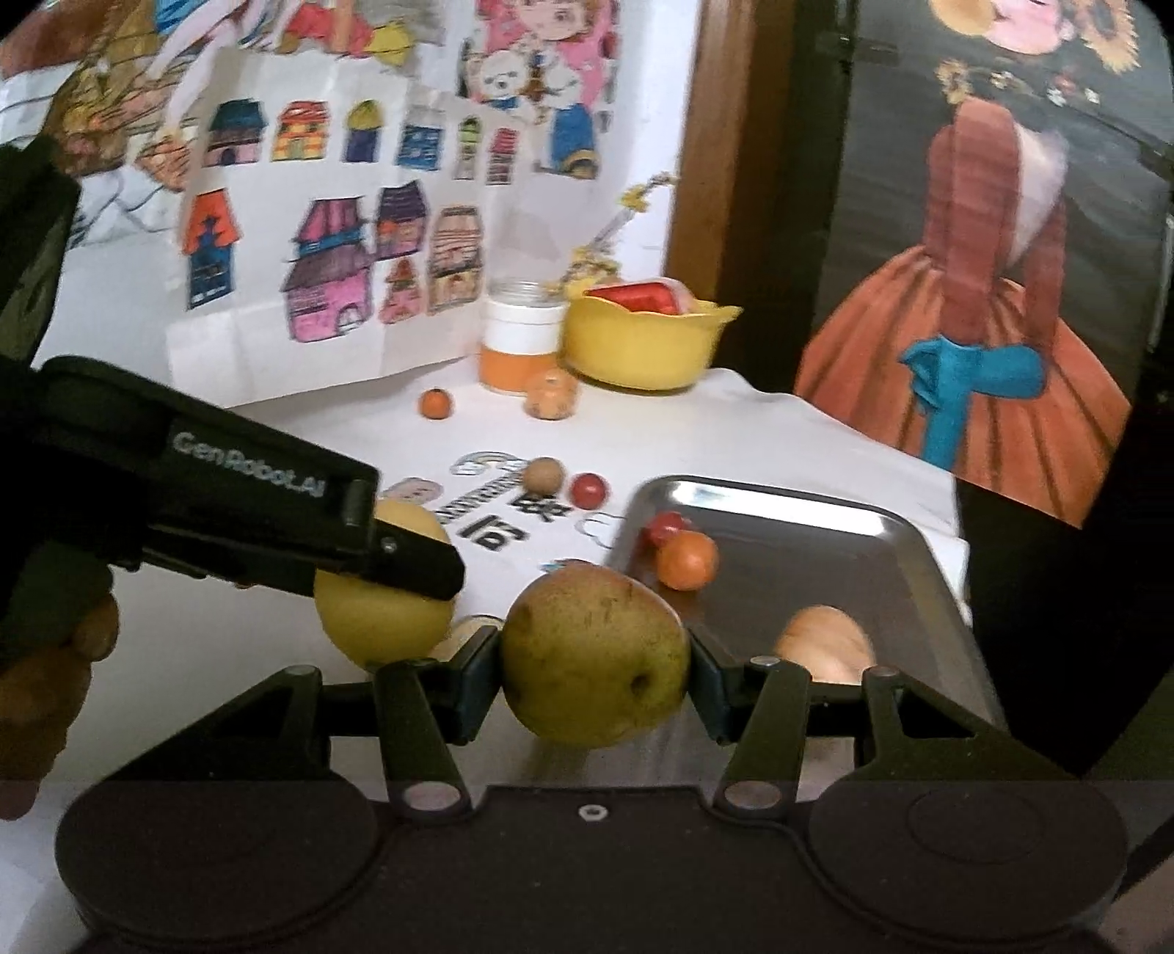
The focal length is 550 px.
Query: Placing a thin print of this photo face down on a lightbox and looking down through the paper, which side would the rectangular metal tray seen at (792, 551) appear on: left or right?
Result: left
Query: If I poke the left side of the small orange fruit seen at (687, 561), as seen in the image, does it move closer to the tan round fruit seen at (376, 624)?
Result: no
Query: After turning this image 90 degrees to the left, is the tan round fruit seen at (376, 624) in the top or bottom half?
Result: bottom
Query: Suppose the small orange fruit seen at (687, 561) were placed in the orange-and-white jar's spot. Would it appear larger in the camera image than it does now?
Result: no
